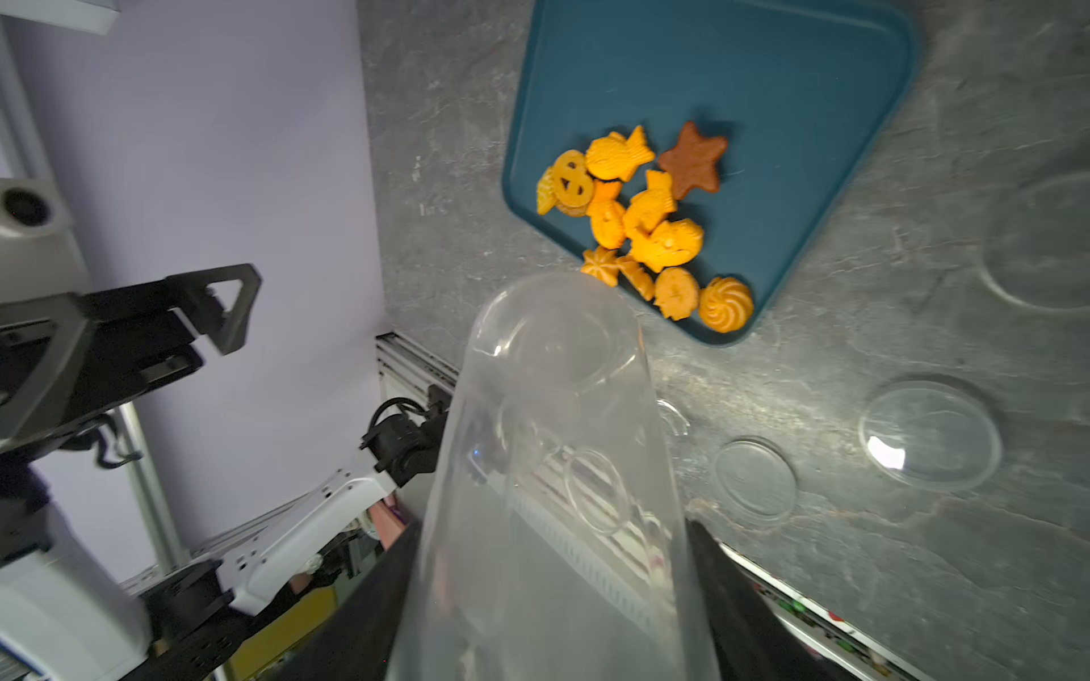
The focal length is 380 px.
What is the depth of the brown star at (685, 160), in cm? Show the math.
Physical size ≈ 4.2 cm
Edges: (660, 155), (715, 166)
Size in the image = √((715 - 660)² + (166 - 155)²) = 56 px
Depth = focal length · physical size / size in the image = 380 · 4.2 / 56 = 28.5 cm
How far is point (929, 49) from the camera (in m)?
0.211
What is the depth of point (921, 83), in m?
0.216
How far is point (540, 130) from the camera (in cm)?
40.3
